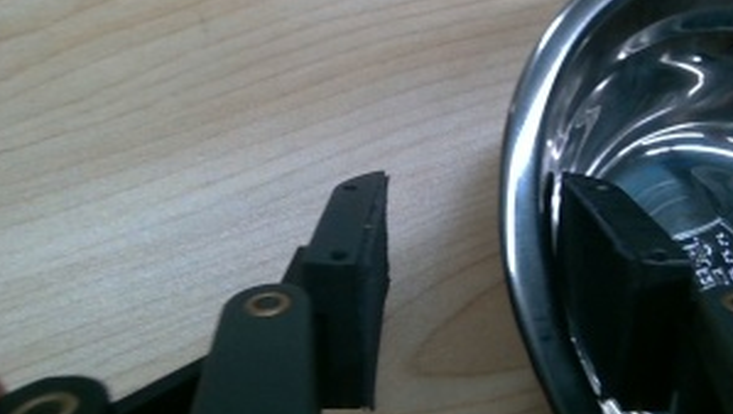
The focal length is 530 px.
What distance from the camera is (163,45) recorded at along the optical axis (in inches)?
5.61

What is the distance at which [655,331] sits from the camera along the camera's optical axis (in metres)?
0.069

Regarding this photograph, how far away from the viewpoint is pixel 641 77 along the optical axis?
0.359 ft

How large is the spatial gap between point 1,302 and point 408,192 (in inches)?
3.56

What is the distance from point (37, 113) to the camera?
13.5 cm

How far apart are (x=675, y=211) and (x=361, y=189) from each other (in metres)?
0.074

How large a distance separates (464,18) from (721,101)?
7.1 cm

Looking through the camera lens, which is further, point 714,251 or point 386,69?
point 386,69

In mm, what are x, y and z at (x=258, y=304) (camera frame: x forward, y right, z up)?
(71, -14, -13)

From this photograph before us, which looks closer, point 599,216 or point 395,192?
point 599,216

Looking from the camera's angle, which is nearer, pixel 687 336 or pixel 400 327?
pixel 687 336

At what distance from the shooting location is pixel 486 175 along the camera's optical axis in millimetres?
134

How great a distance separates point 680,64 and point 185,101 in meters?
0.118

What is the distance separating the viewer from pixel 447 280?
125mm

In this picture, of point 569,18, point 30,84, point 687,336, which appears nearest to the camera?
point 687,336

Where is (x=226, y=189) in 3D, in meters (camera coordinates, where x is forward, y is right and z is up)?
(0.130, -0.032, 0.004)

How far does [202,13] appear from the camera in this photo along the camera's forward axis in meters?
0.146

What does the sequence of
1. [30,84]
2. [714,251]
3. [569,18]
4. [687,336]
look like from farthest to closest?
[30,84] > [714,251] > [569,18] > [687,336]

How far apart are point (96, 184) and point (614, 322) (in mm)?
114

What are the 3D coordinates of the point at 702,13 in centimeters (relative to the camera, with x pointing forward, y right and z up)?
(10.2, 7.0, 4.0)

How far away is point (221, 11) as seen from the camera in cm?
14.6

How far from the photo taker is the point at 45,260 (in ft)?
0.407
